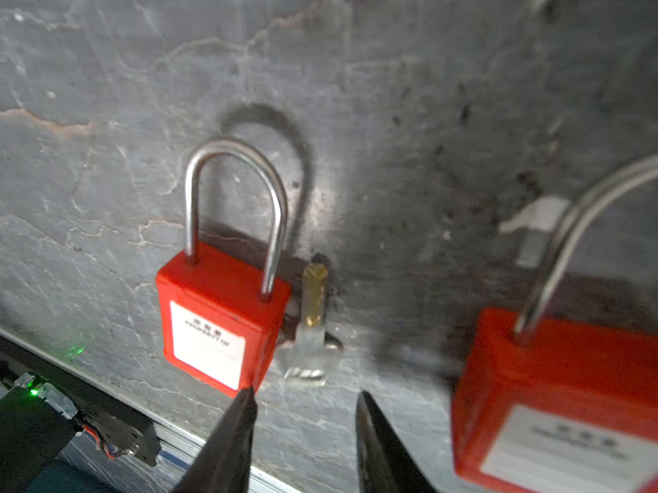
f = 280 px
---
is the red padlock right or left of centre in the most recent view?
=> left
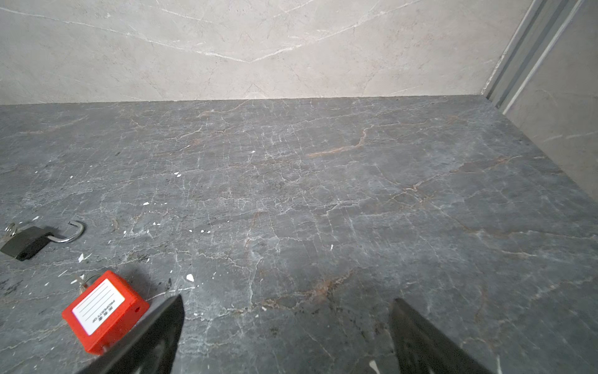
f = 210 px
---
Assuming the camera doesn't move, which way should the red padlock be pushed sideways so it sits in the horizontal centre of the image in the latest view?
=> right
